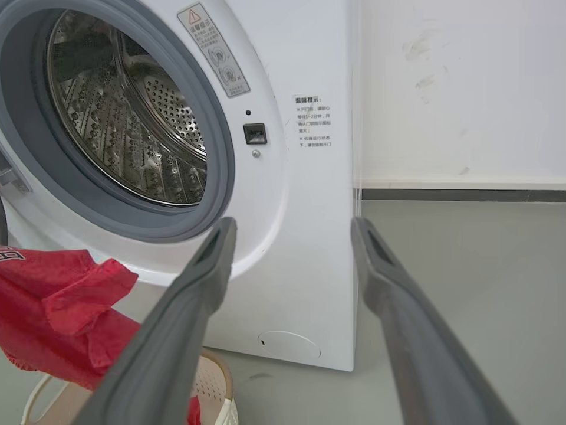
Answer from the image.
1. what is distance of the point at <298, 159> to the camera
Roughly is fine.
29 cm
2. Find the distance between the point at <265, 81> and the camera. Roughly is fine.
26 cm
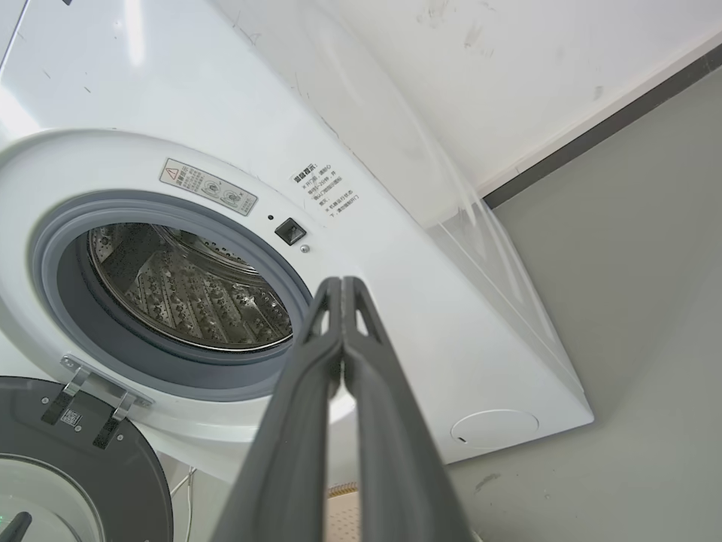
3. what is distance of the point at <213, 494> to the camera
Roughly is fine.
101 cm
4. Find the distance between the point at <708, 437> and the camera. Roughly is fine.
43 cm
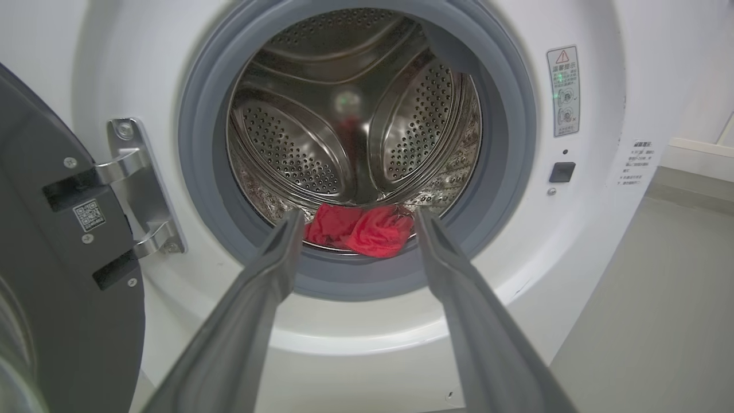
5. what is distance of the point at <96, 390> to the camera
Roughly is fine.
22 cm
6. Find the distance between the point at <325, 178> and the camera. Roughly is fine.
70 cm
